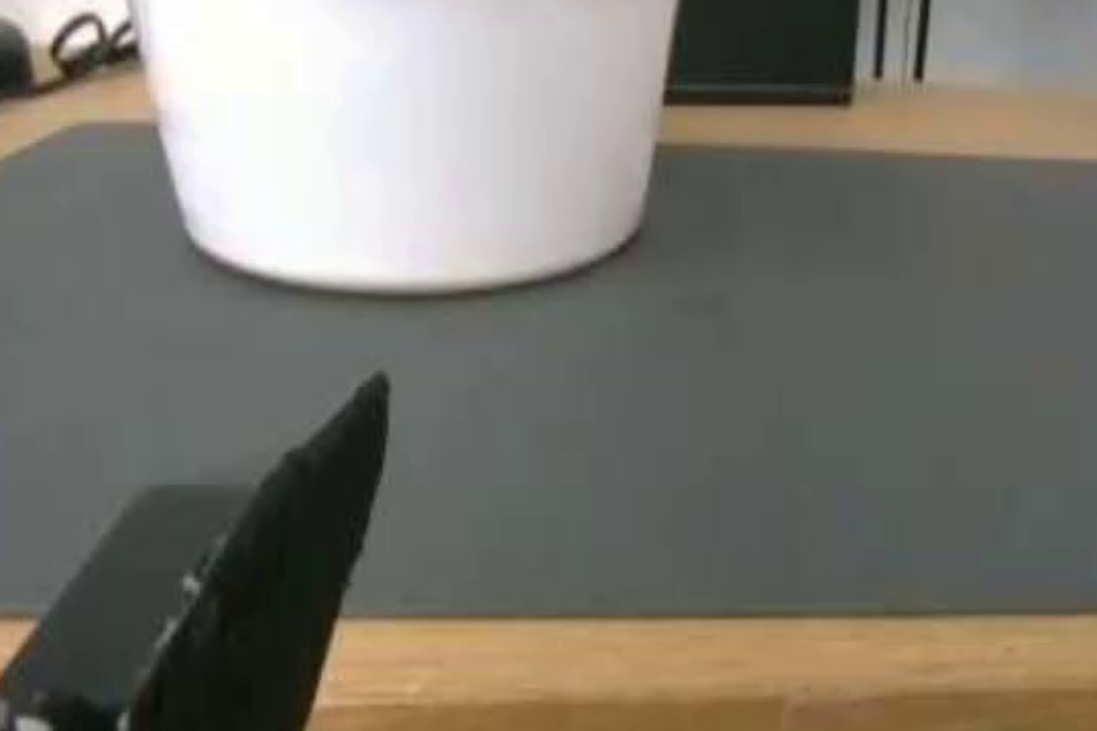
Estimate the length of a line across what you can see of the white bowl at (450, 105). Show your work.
Physical size ≈ 18.6 cm
Endpoints: (155, 101), (657, 108)
Apparent size = √((657 − 155)² + (108 − 101)²) = 502 px
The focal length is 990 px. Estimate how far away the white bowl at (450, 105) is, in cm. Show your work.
Distance = focal length × physical size ÷ apparent size = 990 × 18.6 ÷ 502 = 36.7 cm
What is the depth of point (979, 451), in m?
0.300
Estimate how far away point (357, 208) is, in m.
0.351
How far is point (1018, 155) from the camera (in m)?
0.602
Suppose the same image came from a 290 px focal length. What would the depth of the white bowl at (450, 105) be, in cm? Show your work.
Distance = focal length × physical size ÷ apparent size = 290 × 18.6 ÷ 502 = 10.7 cm
